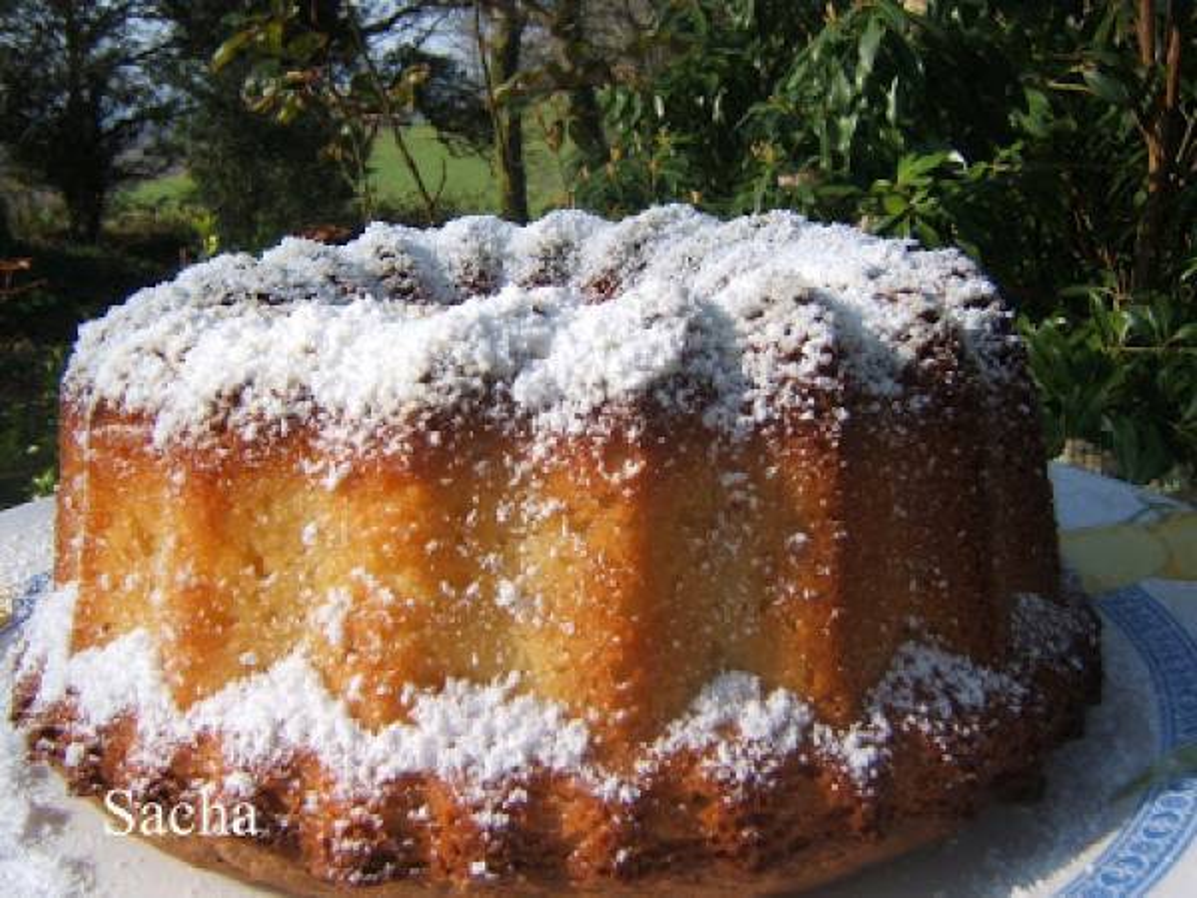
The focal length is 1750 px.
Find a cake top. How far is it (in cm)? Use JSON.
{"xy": [543, 326], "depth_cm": 38.3}
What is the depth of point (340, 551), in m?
0.375
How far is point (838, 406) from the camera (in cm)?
37.5
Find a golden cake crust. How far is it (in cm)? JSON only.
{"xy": [557, 561], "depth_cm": 36.9}
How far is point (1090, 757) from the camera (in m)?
0.408
